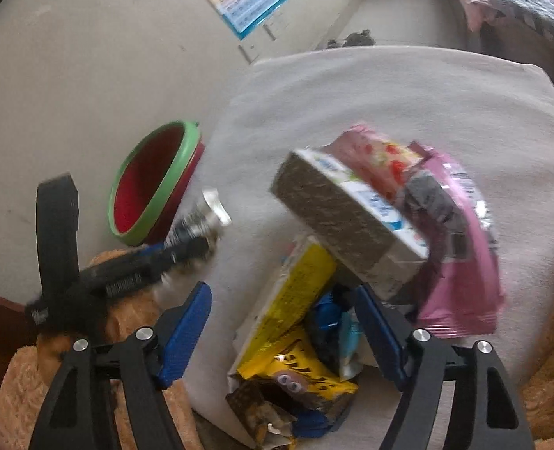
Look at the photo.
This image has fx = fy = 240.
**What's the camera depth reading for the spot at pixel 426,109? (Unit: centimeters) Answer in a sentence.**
The distance between the camera and the spot at pixel 426,109 comes out to 20.3 centimeters.

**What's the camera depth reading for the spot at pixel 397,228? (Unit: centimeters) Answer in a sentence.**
The distance between the camera and the spot at pixel 397,228 comes out to 12.7 centimeters.

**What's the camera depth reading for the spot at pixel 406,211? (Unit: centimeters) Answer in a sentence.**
The distance between the camera and the spot at pixel 406,211 comes out to 15.4 centimeters.

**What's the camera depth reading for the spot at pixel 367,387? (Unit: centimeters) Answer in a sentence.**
The distance between the camera and the spot at pixel 367,387 comes out to 14.7 centimeters.

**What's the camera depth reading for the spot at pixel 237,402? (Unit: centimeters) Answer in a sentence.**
The distance between the camera and the spot at pixel 237,402 comes out to 16.5 centimeters.

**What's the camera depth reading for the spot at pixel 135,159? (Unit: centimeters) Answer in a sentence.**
The distance between the camera and the spot at pixel 135,159 comes out to 44.2 centimeters.

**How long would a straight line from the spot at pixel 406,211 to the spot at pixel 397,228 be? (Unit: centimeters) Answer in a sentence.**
In the real scene, the spot at pixel 406,211 and the spot at pixel 397,228 are separated by 3.7 centimeters, point to point.

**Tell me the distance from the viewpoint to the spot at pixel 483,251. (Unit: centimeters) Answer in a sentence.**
Along the camera's viewing axis, the spot at pixel 483,251 is 10.4 centimeters out.

